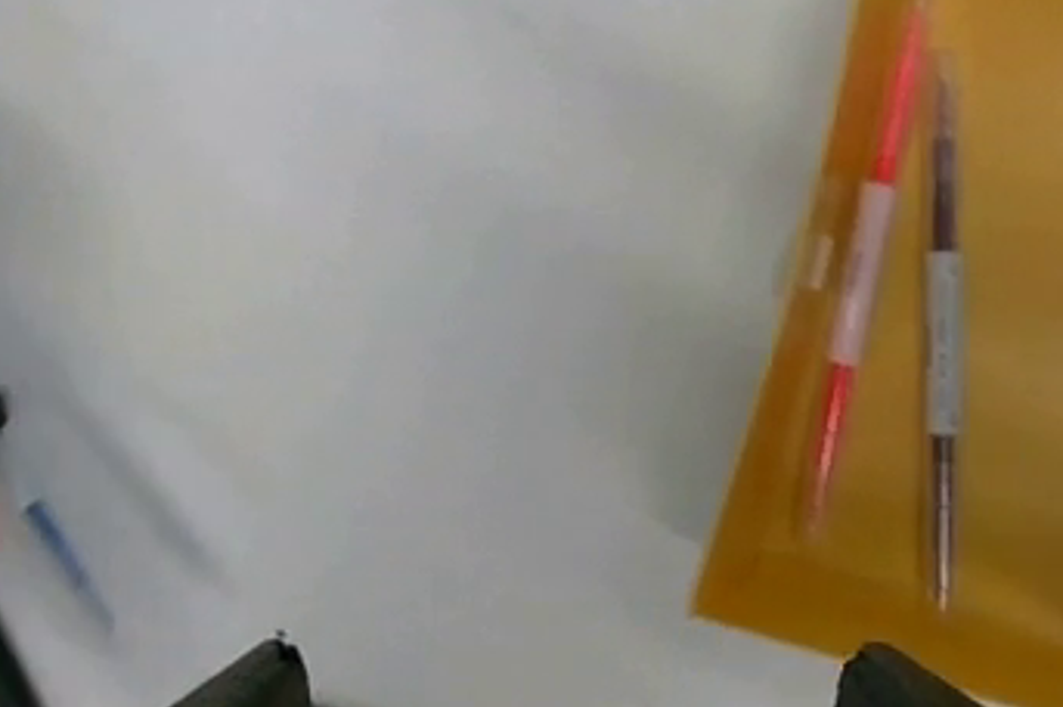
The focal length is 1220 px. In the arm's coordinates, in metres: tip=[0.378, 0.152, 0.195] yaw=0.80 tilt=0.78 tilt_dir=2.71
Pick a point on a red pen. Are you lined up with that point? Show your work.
Red pen: at (878, 190)
Spot straight below the gripper: (806, 474)
Gap right in the image ≈ 0.020 m
Gap up in the image ≈ 0.078 m
Image right, in the arm's axes = (cos(yaw), sin(yaw)) = (cos(0.80), sin(0.80)) = (0.697, 0.717)
Image up, in the arm's axes = (-sin(yaw), cos(yaw)) = (-0.717, 0.697)
Move = gap right * image right + gap up * image up = 0.020 * (0.697, 0.717) + 0.078 * (-0.717, 0.697) = (-0.042, 0.069) m
Goal = tip + move = (0.378, 0.152) + (-0.042, 0.069) = (0.336, 0.221) m
Length of the move = sqrt((-0.042)^2 + 0.069^2) = 0.081 m
Lined up (within 0.02 m)? 0.081 >= 0.02, so no
